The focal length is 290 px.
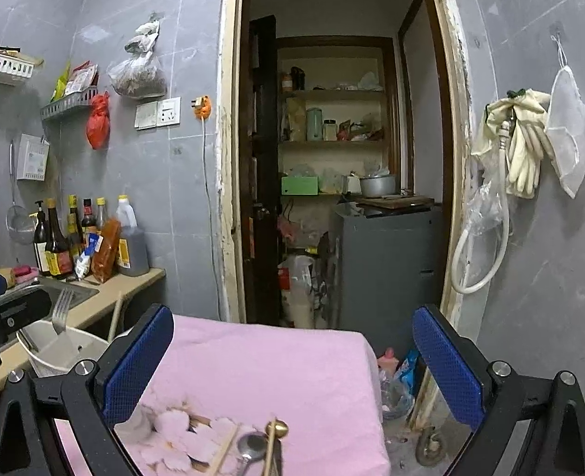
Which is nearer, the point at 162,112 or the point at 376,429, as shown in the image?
the point at 376,429

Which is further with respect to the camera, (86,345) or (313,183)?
(313,183)

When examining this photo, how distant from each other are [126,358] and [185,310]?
91.4cm

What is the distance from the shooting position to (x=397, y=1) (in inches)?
47.97

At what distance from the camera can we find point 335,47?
1775 mm

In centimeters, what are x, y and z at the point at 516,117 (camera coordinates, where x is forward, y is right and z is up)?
(47.8, 54.2, 28.2)

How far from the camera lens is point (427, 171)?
1.442 meters

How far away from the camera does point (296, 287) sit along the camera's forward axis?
1771 millimetres

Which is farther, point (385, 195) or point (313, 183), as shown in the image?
point (313, 183)

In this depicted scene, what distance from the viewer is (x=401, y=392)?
1011 millimetres

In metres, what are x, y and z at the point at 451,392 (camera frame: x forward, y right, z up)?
(0.072, 0.052, -0.051)

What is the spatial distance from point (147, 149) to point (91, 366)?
0.896m

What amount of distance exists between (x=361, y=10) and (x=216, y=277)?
1.887m

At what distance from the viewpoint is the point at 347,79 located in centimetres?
190.5

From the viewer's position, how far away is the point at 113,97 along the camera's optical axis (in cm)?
76.9

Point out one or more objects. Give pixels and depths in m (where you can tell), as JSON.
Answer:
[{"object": "holder", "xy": [67, 353], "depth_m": 0.273}, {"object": "chopstick", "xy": [215, 469]}]

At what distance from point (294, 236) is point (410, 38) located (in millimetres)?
1578

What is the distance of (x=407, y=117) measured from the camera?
1.670m
